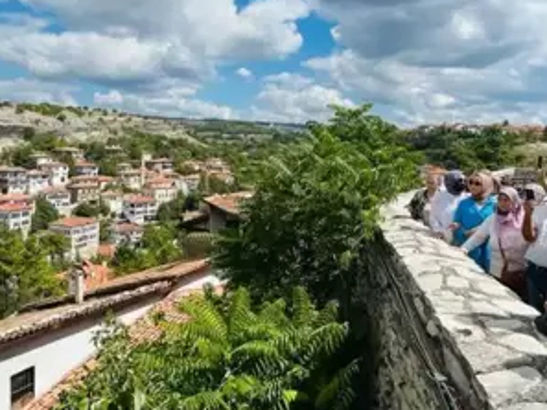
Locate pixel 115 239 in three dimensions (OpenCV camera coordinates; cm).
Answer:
(-2238, 467, 7501)

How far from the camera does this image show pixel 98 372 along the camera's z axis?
4950mm

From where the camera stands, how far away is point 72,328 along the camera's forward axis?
11.4 metres

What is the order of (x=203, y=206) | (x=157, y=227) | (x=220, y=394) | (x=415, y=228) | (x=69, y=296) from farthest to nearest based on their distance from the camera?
(x=157, y=227)
(x=203, y=206)
(x=69, y=296)
(x=415, y=228)
(x=220, y=394)

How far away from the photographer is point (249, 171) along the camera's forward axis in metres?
6.24

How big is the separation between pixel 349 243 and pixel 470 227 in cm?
128

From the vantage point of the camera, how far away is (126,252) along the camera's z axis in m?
50.1

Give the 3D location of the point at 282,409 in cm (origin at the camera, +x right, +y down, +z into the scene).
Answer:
(7, 140, 374)

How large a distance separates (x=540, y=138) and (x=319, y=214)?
58.1 metres

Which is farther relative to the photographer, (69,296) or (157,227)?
(157,227)

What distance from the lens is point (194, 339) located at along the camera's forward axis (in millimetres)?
4228

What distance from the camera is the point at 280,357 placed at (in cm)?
390

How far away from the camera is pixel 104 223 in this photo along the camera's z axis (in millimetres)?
79871

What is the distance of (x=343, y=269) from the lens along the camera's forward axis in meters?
5.76

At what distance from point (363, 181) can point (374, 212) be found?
365 millimetres

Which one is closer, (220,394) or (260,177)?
(220,394)

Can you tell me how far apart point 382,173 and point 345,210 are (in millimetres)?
855

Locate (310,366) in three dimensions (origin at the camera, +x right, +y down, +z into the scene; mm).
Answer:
(300, 1252, 4183)

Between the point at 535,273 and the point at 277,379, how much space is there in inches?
83.6

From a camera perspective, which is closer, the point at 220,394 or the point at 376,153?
the point at 220,394

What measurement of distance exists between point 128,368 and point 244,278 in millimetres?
2124

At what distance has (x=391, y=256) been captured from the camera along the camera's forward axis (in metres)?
4.45

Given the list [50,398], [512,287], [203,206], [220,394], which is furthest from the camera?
[203,206]
